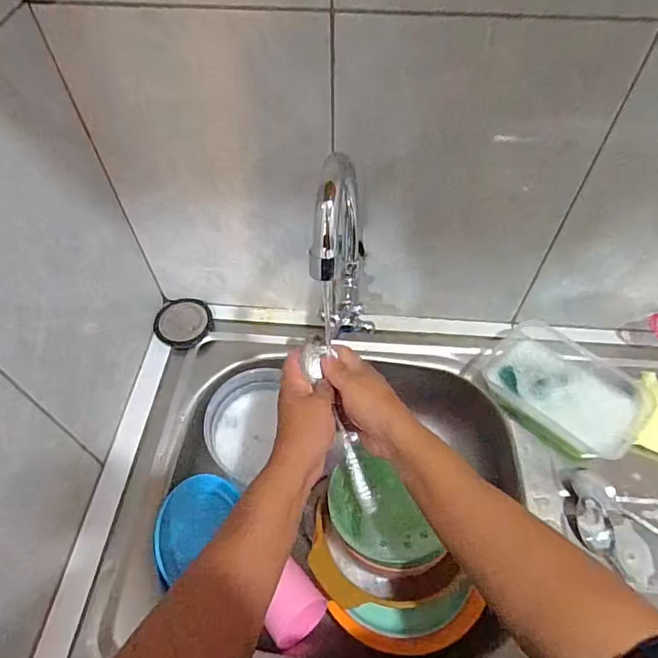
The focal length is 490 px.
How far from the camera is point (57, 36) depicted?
407 millimetres

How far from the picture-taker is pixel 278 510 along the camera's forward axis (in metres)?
0.383

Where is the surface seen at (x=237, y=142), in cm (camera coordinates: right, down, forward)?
(-9.4, -19.2, 50.1)

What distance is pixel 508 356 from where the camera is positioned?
63.5 cm

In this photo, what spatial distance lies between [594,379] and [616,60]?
13.88 inches

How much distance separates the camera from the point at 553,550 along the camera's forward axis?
0.338 meters

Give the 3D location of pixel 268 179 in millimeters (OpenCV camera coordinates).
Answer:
(-67, -164, 533)

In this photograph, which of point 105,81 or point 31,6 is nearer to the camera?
point 31,6

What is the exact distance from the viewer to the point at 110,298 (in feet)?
1.833

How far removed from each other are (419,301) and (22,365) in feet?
1.486

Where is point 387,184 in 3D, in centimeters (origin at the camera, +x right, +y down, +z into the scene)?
(6.1, -15.2, 51.2)

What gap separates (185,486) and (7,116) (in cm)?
41.1

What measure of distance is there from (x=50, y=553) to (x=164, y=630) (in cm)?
23.9

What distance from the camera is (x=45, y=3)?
0.384 meters

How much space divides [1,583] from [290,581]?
28.8 cm

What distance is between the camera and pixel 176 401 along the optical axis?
2.042ft

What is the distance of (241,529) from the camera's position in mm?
368

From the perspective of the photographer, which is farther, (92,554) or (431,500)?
(92,554)

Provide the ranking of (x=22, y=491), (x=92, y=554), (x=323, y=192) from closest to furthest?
(x=323, y=192) → (x=22, y=491) → (x=92, y=554)

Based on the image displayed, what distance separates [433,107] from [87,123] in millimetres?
333

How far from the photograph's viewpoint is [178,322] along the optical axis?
677 millimetres

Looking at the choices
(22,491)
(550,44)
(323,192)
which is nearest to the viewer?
(323,192)
